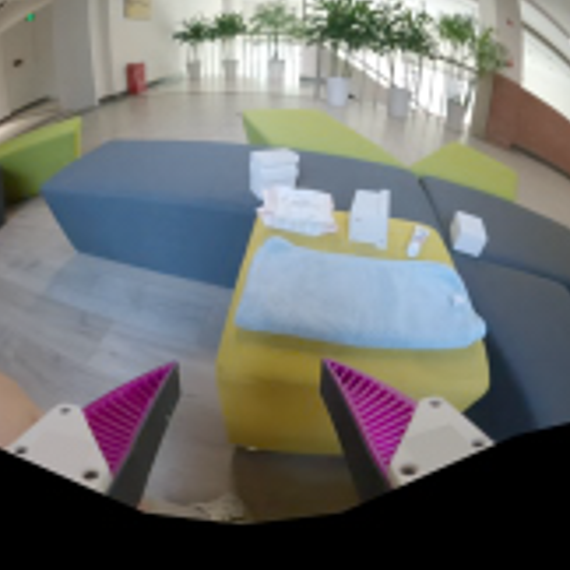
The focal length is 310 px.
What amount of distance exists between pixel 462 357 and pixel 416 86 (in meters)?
5.070

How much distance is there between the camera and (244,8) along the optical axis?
4.194 m

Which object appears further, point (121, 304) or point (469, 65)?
point (469, 65)

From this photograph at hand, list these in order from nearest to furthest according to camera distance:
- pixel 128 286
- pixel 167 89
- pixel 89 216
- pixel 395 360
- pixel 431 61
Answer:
1. pixel 395 360
2. pixel 89 216
3. pixel 128 286
4. pixel 431 61
5. pixel 167 89

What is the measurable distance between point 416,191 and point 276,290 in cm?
70.1

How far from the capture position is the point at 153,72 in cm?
456.0

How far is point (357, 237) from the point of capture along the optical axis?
582mm

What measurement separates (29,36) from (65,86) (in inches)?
140.98

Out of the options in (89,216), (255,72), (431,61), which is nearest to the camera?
(89,216)

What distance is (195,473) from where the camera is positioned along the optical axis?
592mm

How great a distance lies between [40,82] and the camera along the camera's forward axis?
4.354 metres

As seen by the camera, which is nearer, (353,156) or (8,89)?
(353,156)

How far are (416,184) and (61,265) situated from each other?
1.422m

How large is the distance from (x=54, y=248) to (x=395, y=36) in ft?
14.094

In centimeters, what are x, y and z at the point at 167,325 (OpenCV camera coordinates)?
(-36.8, 13.6, 92.5)

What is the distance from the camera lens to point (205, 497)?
54.8 centimetres

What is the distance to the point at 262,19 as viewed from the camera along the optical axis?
424.7cm

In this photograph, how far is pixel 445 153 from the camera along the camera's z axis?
1327 mm

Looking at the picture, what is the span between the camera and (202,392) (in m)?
0.770

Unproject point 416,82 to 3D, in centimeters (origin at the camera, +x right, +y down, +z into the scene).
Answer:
(225.9, -308.3, 378.9)

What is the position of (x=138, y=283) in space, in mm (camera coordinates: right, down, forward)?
(-526, 3, 1032)

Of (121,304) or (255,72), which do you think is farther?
(255,72)

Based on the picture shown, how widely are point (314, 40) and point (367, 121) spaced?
58.26 inches
